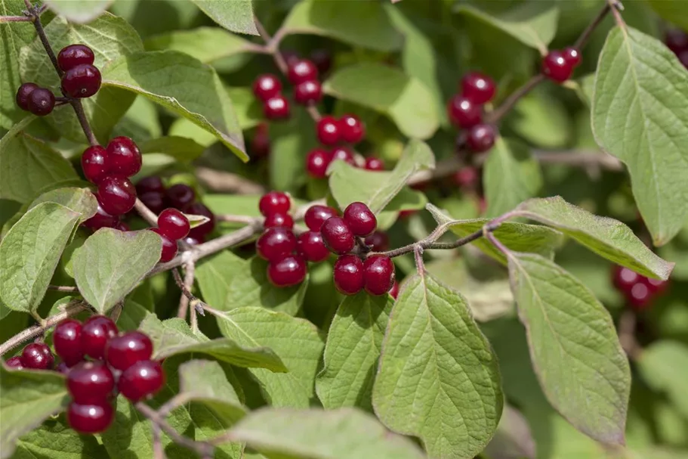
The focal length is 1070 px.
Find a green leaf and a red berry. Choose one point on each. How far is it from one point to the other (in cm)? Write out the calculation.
Green leaf: pixel (572, 347), depth ≈ 19.9 cm
Red berry: pixel (90, 382), depth ≈ 18.4 cm
Difference across the image ≈ 8.6 cm
Depth difference = 19.9 - 18.4 = 1.5 cm
Straight-line distance = √(difference across the image² + depth difference²) = √(8.6² + 1.5²) = 8.7 cm
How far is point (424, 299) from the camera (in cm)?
21.4
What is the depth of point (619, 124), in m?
0.26
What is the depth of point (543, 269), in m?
0.20
